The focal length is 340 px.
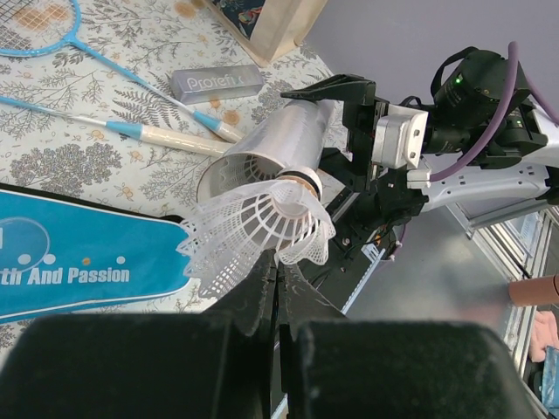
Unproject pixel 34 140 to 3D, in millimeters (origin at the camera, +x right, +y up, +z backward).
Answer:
(-327, 95, -447)

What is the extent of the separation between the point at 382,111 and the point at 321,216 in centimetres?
22.1

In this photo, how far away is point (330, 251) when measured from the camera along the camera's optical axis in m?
0.623

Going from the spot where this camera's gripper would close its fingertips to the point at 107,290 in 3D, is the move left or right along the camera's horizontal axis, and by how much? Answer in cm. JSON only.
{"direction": "left", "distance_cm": 21.0}

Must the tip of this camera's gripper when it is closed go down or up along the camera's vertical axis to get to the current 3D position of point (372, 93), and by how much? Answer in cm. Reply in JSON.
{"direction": "up", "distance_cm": 13.3}

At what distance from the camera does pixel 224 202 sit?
0.566 ft

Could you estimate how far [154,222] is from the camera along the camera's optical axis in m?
0.467

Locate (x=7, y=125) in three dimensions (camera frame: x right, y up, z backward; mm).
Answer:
(-355, 114, -438)

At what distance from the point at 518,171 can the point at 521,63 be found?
0.825ft

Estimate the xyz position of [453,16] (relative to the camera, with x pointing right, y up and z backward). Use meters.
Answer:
(0.335, 0.381, -0.653)

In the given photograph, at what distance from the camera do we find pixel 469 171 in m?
0.555

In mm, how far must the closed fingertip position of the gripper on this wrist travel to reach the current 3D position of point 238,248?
33

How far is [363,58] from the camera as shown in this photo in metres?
0.804

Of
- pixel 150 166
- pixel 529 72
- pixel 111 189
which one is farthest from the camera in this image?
pixel 529 72

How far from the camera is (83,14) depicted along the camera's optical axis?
1.785 ft

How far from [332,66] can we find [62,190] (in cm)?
65.0

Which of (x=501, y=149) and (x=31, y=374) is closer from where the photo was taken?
(x=31, y=374)

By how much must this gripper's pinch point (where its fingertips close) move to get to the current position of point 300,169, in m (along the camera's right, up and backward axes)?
(0.012, 0.042, -0.029)

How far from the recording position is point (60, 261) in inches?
15.79

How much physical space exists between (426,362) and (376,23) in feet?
2.806

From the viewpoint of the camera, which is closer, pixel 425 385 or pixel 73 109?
pixel 425 385

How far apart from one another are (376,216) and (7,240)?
0.555m

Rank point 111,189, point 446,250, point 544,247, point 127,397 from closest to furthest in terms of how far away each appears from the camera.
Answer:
point 127,397 < point 111,189 < point 446,250 < point 544,247

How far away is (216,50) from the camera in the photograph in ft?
2.159

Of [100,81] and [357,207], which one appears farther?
[357,207]

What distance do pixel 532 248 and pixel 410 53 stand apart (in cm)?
70.5

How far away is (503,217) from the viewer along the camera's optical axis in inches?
32.14
